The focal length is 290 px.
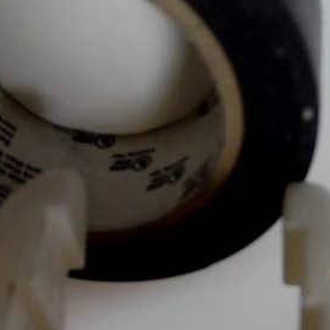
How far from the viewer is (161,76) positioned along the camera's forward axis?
0.12 meters

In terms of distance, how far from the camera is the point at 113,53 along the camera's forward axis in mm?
124

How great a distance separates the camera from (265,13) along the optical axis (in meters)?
0.07

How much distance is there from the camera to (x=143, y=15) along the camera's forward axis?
112 mm

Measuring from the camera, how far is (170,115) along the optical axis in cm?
13.3

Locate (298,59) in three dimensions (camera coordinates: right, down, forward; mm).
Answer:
(37, -29, 74)

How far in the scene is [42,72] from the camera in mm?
136

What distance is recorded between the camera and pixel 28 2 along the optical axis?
0.12 m

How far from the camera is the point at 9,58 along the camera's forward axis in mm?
135

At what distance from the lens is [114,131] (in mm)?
144

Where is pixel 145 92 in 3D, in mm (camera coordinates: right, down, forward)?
(-8, -31, 130)

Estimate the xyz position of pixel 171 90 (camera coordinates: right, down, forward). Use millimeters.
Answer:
(3, -32, 126)
